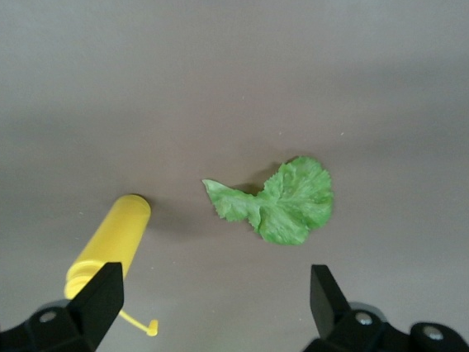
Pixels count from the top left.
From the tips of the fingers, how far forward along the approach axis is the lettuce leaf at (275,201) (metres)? 0.235 metres
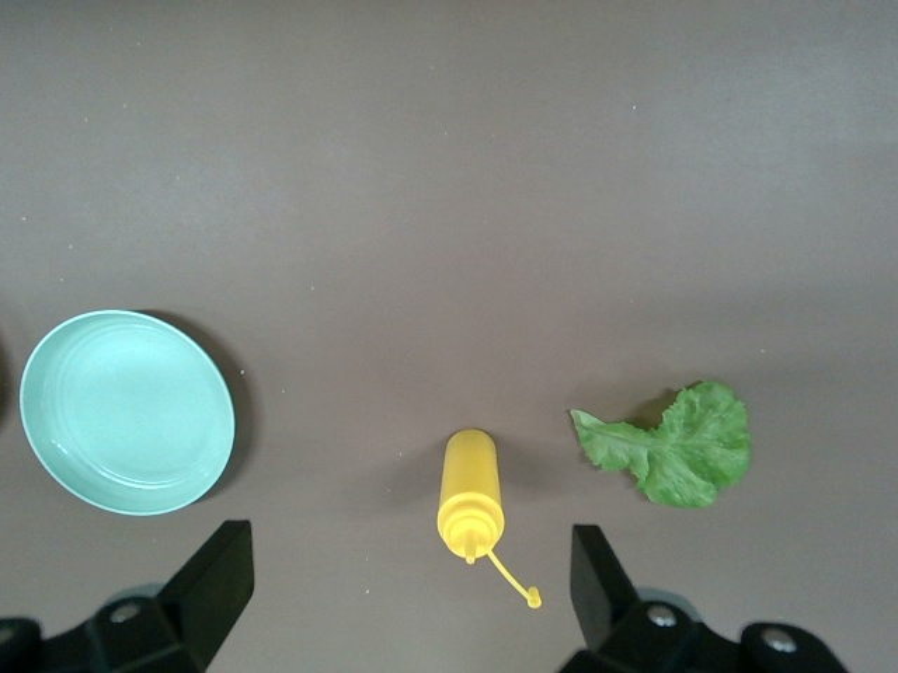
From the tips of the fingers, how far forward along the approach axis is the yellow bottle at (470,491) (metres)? 0.215 metres
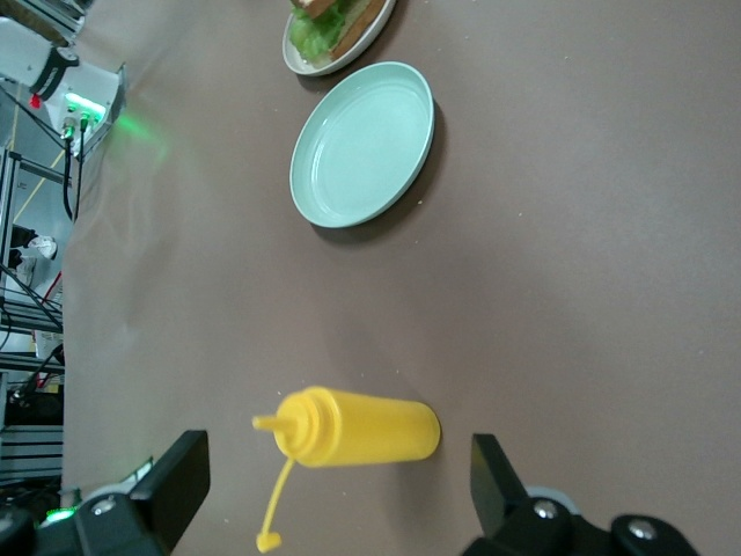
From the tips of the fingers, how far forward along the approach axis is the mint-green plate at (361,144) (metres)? 0.378 metres
